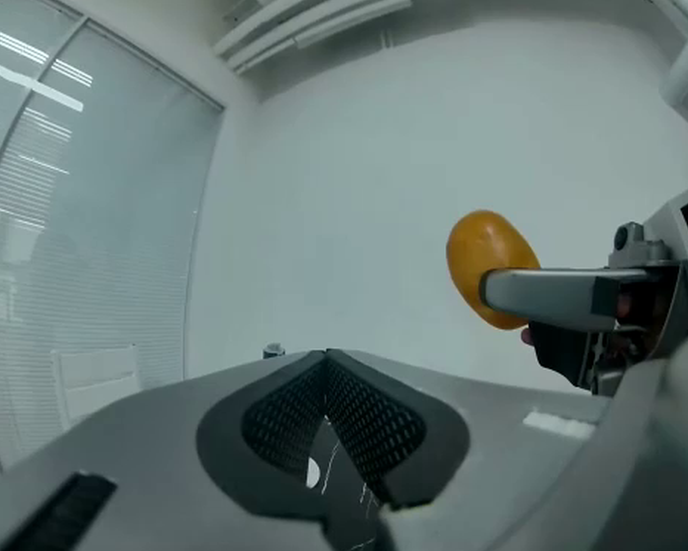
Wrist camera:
Q1. distance from camera to the point at 180,154? A rough figure will do. Tell me briefly.
A1. Roughly 98 centimetres.

Q2. distance from camera to the point at 220,40? A rough figure will do. Tell me briefly.
A2. Roughly 89 centimetres.

Q3. distance from camera to the point at 238,142? A rough figure will do. Tell me briefly.
A3. Roughly 133 centimetres.

Q4. distance from camera to the point at 495,62? A rough figure will do. Tell me briefly.
A4. Roughly 72 centimetres.

Q5. distance from camera to the point at 285,278? A rough figure will do. Tell me briefly.
A5. Roughly 116 centimetres.

Q6. distance from camera to the point at 278,198? A rough figure will do. Tell me briefly.
A6. Roughly 124 centimetres.

Q7. For this image, determine the depth of the point at 502,356. A rough figure will do. Tell me briefly.
A7. Looks like 74 centimetres.

Q8. Now find how far the point at 502,356 is from the point at 220,40. A rough figure will do. Tell me briefly.
A8. They're about 241 centimetres apart.

